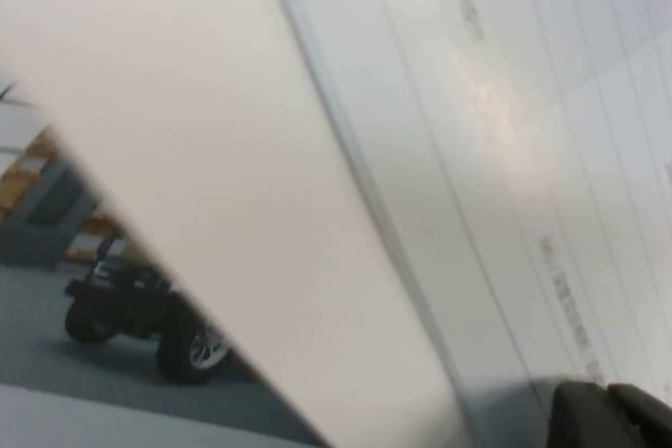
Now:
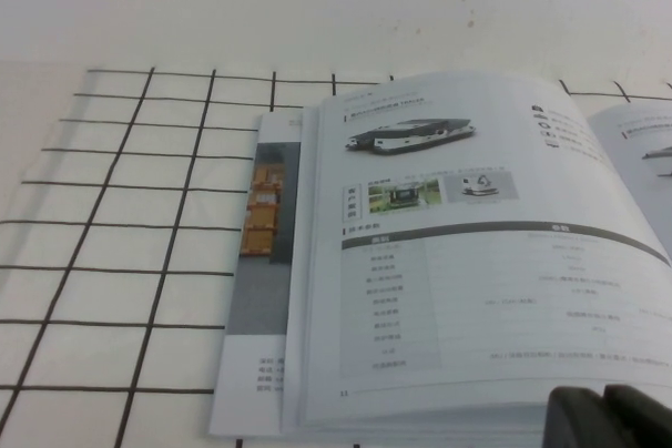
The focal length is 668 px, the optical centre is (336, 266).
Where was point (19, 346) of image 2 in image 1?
out of view
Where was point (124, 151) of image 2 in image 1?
out of view
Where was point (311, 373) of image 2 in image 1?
out of view
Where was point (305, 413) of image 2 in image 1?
out of view
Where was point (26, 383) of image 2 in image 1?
out of view
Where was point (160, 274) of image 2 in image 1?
out of view
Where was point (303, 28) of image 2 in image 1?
out of view
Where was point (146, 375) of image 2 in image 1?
out of view
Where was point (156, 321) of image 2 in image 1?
out of view
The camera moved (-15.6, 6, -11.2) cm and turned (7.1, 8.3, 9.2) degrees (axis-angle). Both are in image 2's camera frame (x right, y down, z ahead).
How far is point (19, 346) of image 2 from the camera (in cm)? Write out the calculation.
In image 1: out of view, so can't triangulate
Depth by eye ≈ 32.7 cm
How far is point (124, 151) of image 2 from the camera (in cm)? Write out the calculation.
In image 1: out of view, so can't triangulate
Depth by eye ≈ 46.9 cm
